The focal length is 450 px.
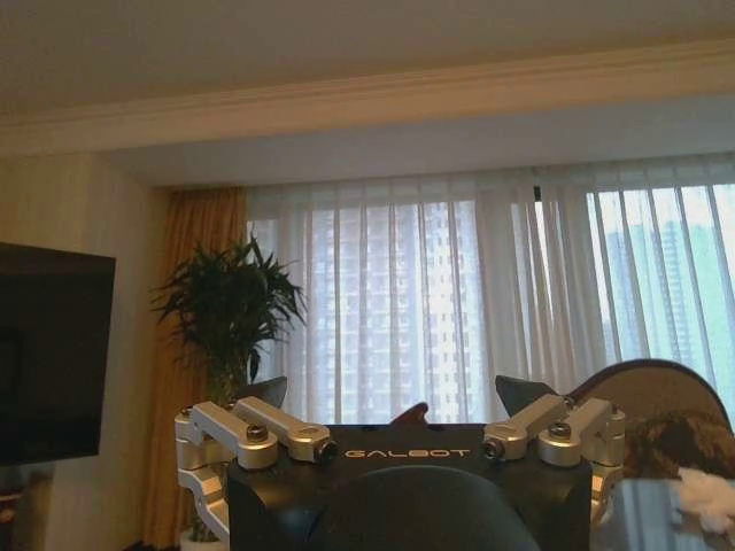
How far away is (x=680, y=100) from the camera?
1963 mm

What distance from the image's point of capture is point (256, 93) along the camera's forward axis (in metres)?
2.238

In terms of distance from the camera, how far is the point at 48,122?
239.9cm

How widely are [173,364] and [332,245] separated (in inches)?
48.62

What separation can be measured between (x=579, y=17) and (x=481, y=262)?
140.9cm

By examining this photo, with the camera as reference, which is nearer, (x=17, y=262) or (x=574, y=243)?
(x=17, y=262)

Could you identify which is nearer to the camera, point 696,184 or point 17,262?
point 17,262

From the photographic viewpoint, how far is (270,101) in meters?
2.236

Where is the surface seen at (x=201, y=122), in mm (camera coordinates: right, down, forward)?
(-844, -802, 2281)

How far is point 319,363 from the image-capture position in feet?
9.315

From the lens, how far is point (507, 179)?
291.8 cm

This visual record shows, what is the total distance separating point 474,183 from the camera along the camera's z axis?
115.72 inches

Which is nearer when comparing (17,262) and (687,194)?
(17,262)

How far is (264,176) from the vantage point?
2.767 meters

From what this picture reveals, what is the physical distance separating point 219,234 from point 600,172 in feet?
8.107

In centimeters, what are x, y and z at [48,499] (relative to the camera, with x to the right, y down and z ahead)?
(-144.7, 100.0, 202.8)

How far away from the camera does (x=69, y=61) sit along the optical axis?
201.5 cm

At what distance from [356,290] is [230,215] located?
96.6 centimetres

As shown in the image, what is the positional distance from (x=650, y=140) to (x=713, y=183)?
2.452 feet

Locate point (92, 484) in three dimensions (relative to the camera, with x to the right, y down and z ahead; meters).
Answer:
(-1.399, 1.043, 2.269)

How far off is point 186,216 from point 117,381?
1.118 metres
